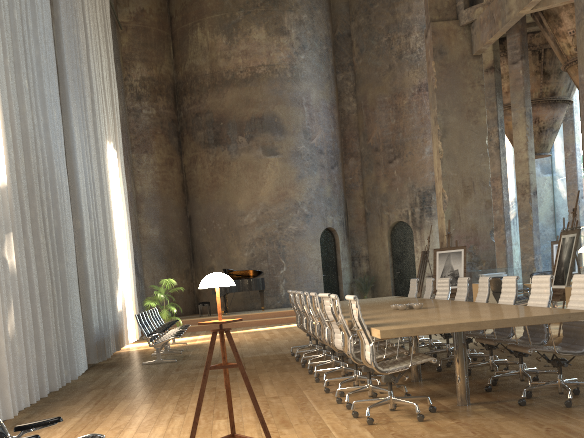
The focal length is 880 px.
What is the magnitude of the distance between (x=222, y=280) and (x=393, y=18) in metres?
22.7

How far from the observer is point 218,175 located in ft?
87.1

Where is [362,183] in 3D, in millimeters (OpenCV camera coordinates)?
(2218, -1081, 28424)

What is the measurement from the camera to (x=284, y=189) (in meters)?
26.3

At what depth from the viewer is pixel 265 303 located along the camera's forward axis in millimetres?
25978

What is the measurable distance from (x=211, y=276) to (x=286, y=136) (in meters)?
20.8

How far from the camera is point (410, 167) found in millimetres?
26933

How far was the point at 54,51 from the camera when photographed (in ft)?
44.8

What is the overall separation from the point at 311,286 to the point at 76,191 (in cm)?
1278

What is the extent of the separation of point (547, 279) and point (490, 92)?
546 inches

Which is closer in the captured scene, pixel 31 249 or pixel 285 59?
pixel 31 249

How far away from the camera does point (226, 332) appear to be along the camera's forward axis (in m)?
5.81

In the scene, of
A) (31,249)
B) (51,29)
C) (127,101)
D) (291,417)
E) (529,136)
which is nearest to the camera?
(291,417)

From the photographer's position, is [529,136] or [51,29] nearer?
[51,29]

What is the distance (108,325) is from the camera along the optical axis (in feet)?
51.6

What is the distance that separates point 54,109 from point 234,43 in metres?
14.1

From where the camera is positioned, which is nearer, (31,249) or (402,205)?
(31,249)

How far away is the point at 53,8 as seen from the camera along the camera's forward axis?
49.0 feet

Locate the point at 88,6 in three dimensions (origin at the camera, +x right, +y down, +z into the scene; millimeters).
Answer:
(-4059, -4175, 18135)

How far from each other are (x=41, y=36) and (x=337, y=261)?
16.0 metres

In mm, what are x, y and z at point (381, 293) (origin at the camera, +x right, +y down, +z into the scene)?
(2800, 2338, 27635)

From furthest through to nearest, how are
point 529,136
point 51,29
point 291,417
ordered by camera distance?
point 529,136
point 51,29
point 291,417

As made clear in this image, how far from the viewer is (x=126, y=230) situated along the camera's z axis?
67.4ft
